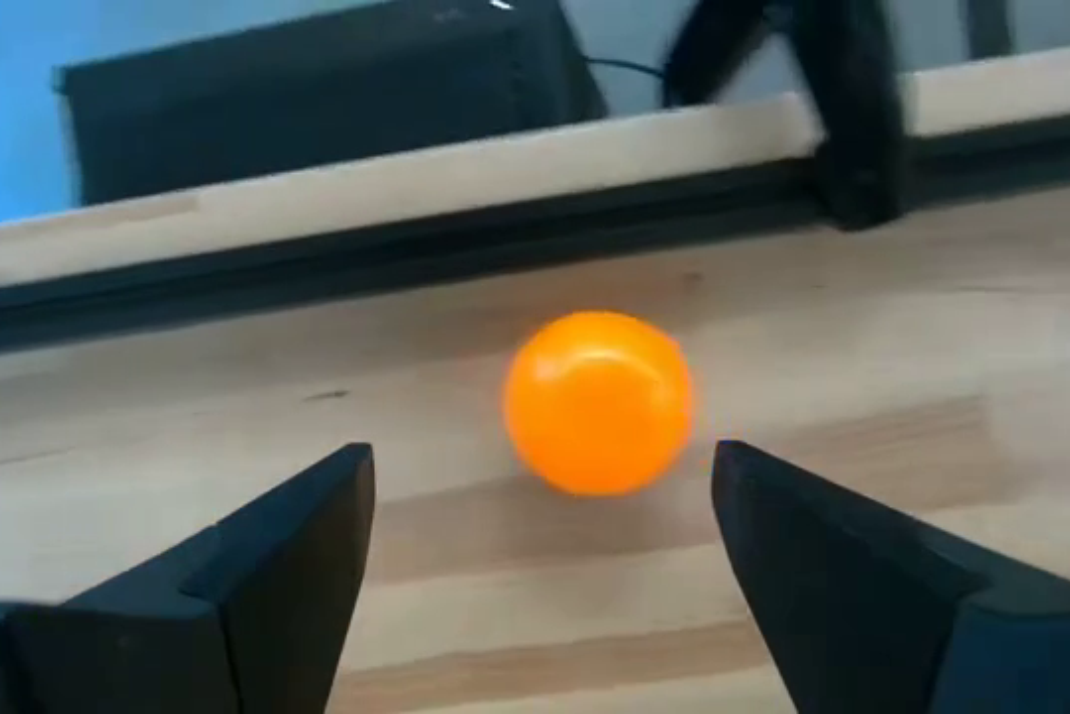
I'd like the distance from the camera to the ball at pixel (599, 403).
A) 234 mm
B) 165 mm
B
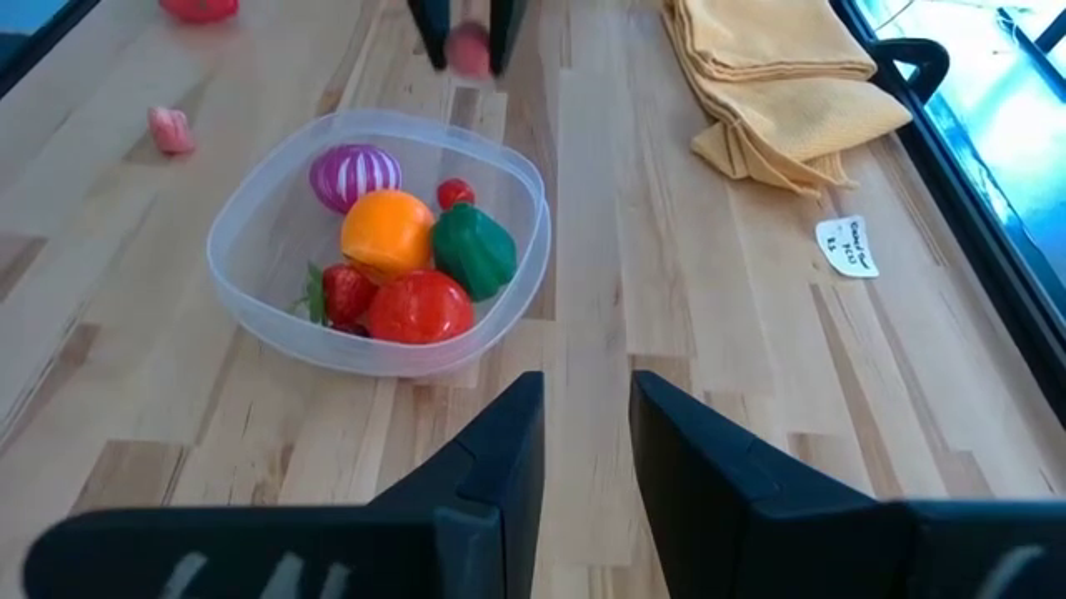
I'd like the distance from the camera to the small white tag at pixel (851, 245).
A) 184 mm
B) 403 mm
B
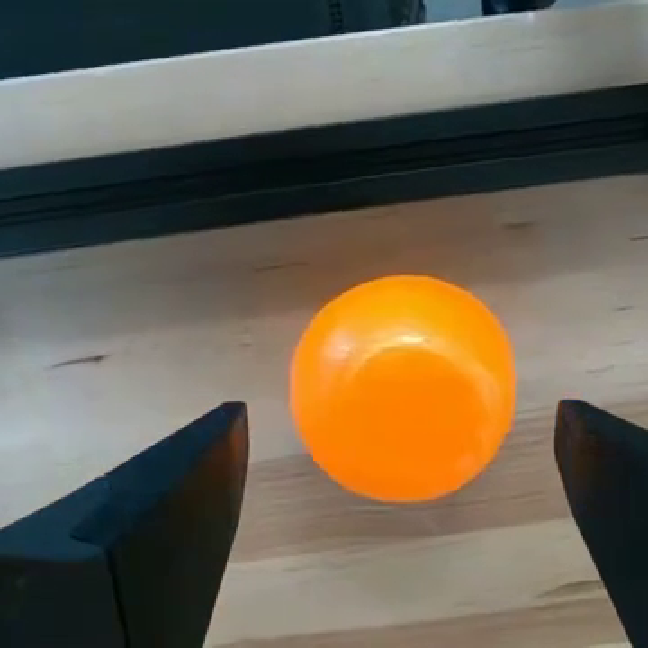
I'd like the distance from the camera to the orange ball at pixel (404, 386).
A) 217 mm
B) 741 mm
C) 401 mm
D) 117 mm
D
